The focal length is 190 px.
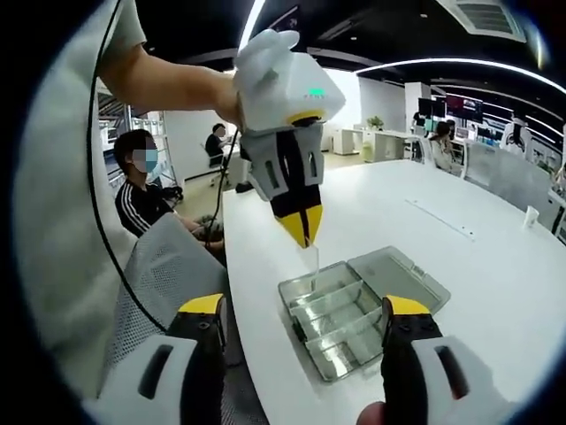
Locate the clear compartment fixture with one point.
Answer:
[340, 316]

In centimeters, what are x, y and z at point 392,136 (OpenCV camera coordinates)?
(212.4, -176.2, 351.3)

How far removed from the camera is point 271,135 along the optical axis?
155 millimetres

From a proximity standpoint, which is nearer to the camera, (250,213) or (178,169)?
(250,213)

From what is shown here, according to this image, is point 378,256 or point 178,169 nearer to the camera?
point 378,256

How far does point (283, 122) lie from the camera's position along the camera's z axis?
122 millimetres

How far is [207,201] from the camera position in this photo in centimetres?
268.8

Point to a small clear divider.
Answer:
(310, 263)

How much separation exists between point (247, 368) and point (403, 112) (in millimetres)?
6782

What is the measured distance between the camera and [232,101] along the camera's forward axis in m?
0.15

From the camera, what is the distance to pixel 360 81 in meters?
4.04

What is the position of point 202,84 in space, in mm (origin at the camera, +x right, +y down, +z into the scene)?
(-108, -151, 155)

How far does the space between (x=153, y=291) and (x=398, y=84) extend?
6.91 meters

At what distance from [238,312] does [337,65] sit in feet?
17.43

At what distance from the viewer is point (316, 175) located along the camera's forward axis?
7.47 inches

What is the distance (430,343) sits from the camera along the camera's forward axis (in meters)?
0.05

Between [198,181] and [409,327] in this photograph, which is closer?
[409,327]

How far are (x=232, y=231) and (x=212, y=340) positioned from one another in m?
0.45

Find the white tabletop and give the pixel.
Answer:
(495,292)

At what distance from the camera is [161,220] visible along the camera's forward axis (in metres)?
0.26
